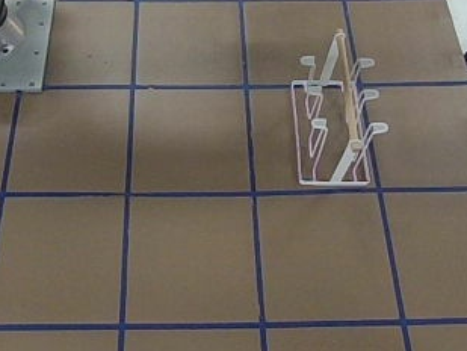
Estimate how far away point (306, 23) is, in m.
1.265
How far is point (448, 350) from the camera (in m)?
0.924
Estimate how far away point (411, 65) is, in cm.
120.5
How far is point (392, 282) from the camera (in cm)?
97.8
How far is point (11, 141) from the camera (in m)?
1.123
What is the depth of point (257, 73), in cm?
119.6
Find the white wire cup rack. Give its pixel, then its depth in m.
(333, 136), 1.117 m
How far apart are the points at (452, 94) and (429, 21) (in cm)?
19.5
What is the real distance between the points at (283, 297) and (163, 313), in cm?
20.9
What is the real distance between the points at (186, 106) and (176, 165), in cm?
13.6
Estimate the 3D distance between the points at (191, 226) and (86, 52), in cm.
45.6
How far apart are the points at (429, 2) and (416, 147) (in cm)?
38.9
